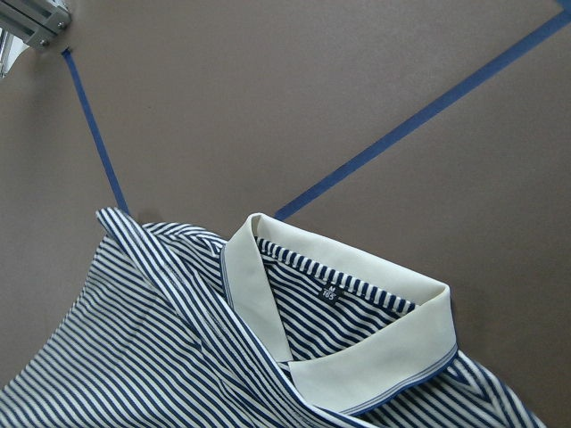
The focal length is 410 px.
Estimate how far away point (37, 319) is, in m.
0.442
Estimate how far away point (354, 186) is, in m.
0.321
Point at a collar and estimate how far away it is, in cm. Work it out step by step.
Pixel: (350, 381)
Opposite edges: (225, 282), (441, 369)
Apparent size = √((441 − 225)² + (369 − 282)²) = 233 px
Real size ≈ 16.1 cm
Distance = focal length × real size / apparent size = 410 × 16.1 / 233 = 28.3 cm
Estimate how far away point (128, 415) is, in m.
0.312
